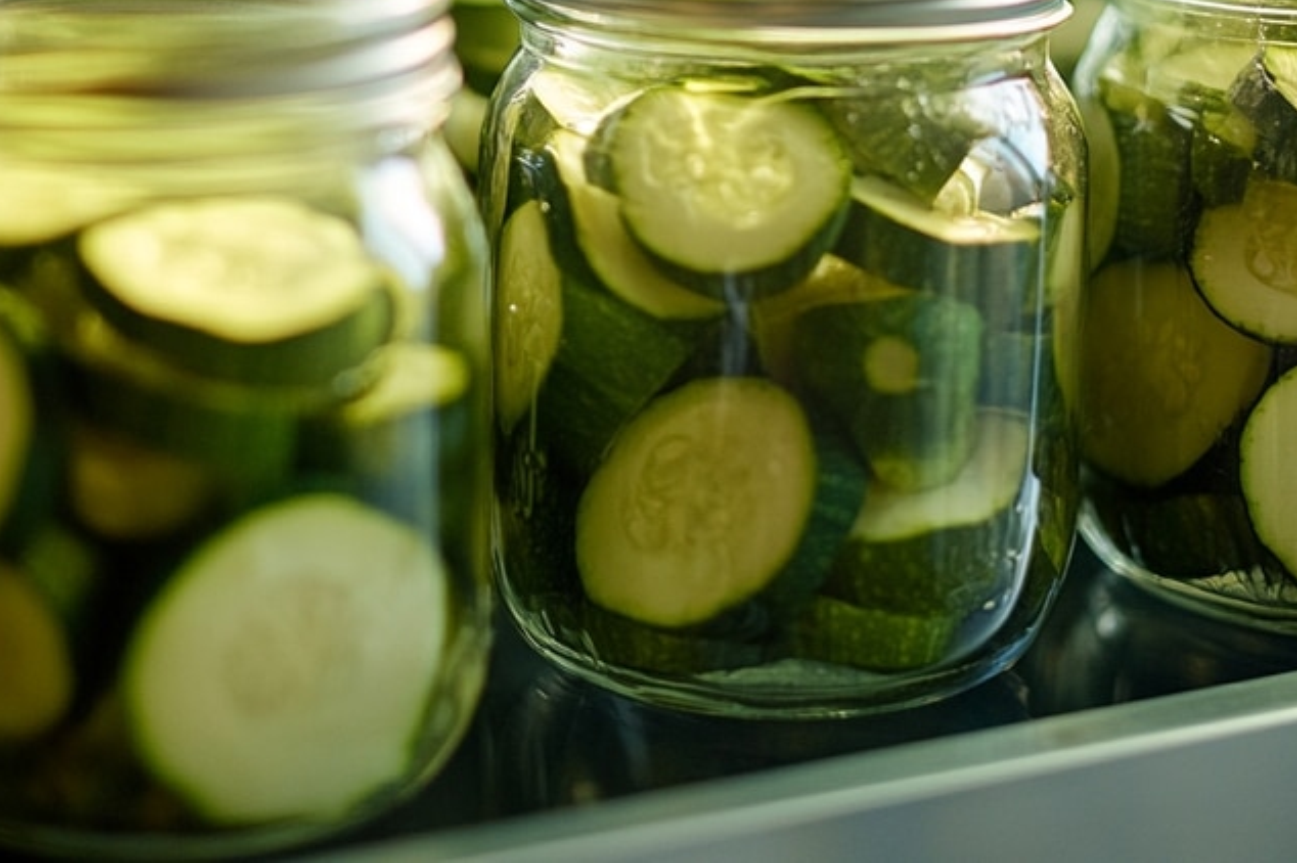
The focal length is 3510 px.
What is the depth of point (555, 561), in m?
0.53
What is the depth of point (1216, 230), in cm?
55.1
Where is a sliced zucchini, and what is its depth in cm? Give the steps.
Location: (289, 663)
Edges: (172, 790), (412, 530)
Size in pixels = sqrt((412 - 172)**2 + (790 - 530)**2) = 354 px
Real size ~ 4.8 cm
Depth = focal length * real size / size in pixels = 3510 * 4.8 / 354 = 47.6 cm
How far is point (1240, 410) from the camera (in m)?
0.55
